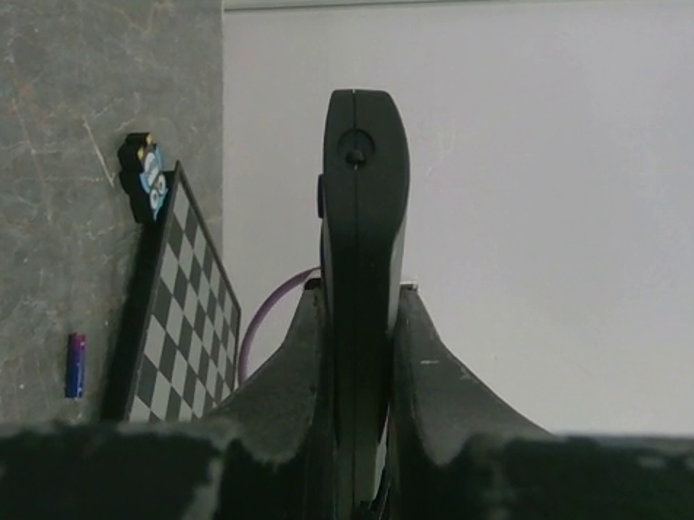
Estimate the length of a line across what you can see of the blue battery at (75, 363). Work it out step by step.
Real size ≈ 4.3 cm
Edges: (75, 334), (75, 398)
Apparent size = 398 - 334 = 64 px
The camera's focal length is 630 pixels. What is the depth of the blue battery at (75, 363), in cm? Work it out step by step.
Distance from the camera = focal length · real size / apparent size = 630 · 4.3 / 64 = 42.3 cm
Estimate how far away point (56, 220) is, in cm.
42.2
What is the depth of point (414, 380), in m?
0.09
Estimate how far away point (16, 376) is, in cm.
37.1
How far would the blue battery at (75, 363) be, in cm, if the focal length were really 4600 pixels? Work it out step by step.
Distance from the camera = focal length · real size / apparent size = 4600 · 4.3 / 64 = 309.1 cm
